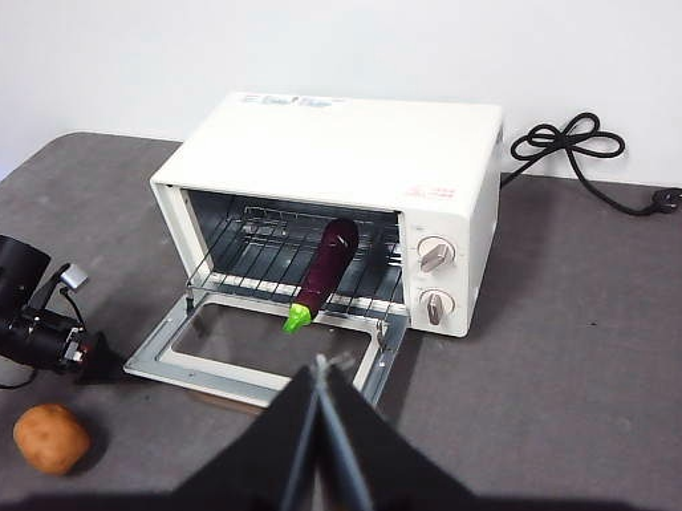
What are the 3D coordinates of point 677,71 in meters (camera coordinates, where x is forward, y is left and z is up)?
(0.769, -0.420, 0.231)

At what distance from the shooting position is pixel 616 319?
2.328ft

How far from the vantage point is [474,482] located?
58.0 centimetres

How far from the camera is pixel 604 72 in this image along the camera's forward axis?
80.0cm

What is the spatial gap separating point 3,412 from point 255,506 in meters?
0.763

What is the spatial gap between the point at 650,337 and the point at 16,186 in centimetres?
103.4

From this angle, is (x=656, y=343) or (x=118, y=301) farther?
(x=118, y=301)

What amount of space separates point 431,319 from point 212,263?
0.951 ft

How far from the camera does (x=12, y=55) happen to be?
1123mm

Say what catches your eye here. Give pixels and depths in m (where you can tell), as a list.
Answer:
- wire rack [251,259]
- potato [52,439]: 0.603 m
- oven [350,146]: 0.668 m
- eggplant [324,272]: 0.656 m
- bench [629,347]: 0.678 m

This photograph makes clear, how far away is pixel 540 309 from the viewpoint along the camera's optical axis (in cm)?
73.2

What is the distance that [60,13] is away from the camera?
1.025m

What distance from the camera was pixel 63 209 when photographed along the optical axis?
100.2 cm

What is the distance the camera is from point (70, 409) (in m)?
0.691

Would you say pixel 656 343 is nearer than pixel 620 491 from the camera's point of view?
No

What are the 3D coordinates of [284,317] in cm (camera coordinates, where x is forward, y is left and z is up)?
(76.0, 7.2, -8.0)

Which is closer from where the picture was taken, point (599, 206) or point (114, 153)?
point (599, 206)

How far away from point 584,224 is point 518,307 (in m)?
0.187
